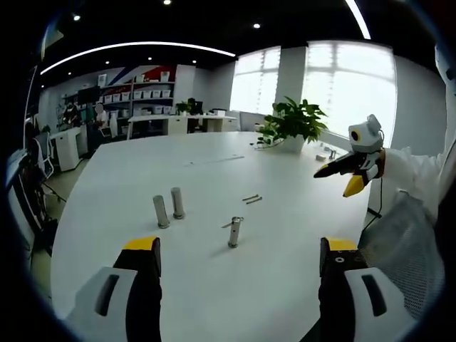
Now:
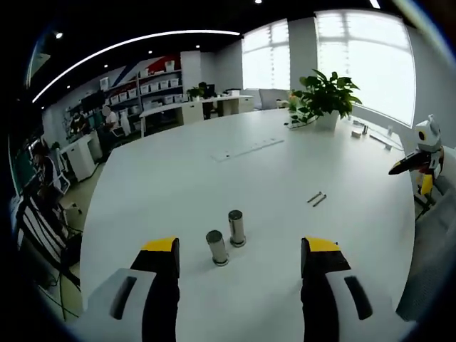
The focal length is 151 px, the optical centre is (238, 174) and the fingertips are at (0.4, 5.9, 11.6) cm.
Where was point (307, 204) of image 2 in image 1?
[242, 201]
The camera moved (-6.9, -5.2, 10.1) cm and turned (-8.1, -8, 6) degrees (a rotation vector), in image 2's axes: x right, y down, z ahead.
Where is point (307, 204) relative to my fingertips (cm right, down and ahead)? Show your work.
Match in image 1: (242, 201)
Lens distortion: too large to triangulate
Depth ≈ 28.4 cm
Right of the camera ≈ 14.3 cm
Down from the camera ≈ 6.1 cm
From the fingertips = (right, down, depth) - fingertips = (14.3, 6.1, 28.4) - (0.4, 5.9, 11.6) = (13.9, 0.2, 16.8) cm
Would the fingertips close on that exact spot? no
